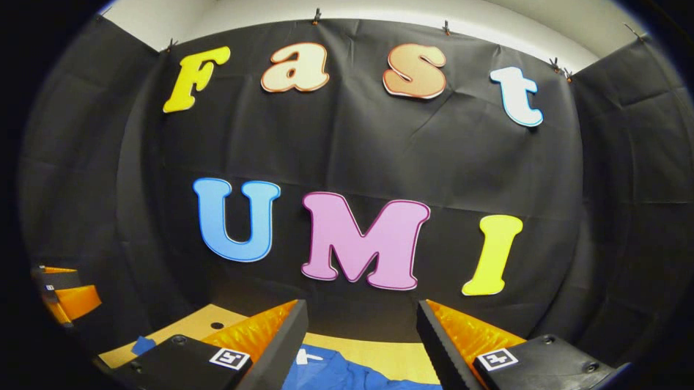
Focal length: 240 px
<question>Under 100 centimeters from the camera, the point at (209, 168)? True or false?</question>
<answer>True.</answer>
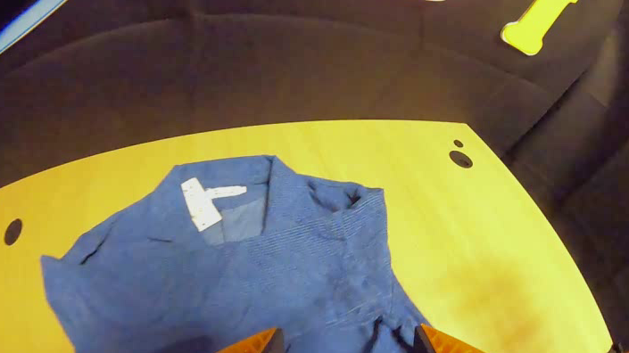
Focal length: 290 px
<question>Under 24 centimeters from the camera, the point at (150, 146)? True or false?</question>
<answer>False.</answer>
